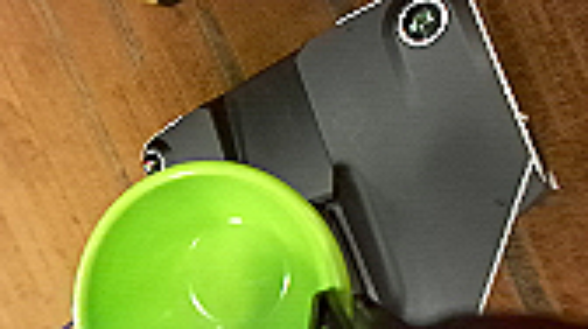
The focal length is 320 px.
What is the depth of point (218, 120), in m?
0.579
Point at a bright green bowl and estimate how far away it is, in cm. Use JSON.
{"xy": [211, 257], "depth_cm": 16.5}
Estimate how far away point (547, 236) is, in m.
0.600
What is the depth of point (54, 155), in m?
1.322
